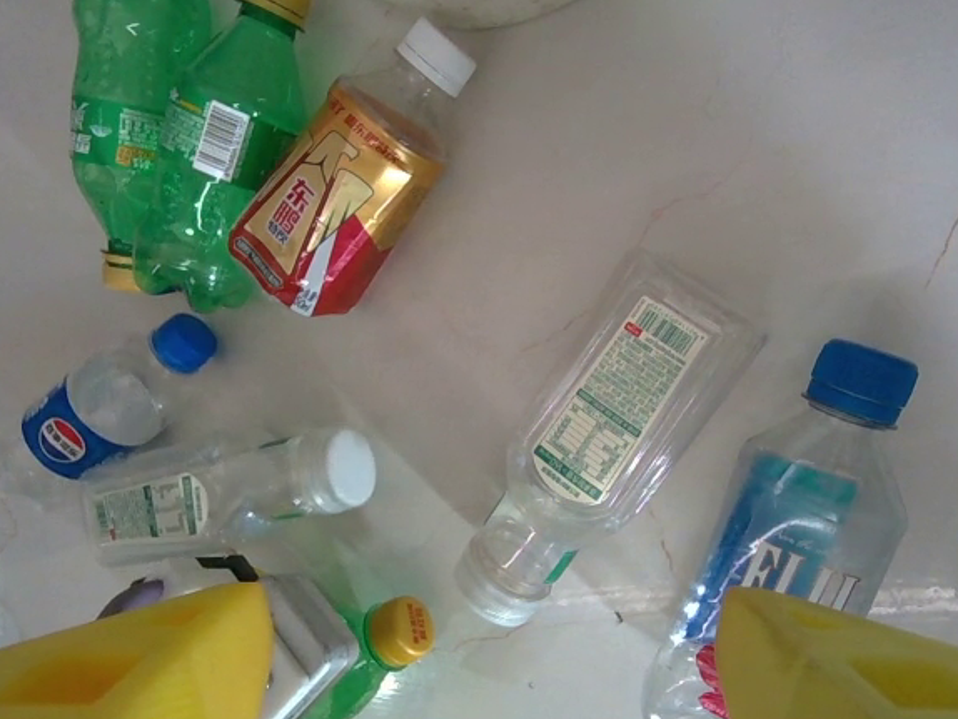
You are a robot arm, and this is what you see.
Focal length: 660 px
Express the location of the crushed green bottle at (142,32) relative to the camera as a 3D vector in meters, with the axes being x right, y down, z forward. (-0.165, -0.169, 0.312)
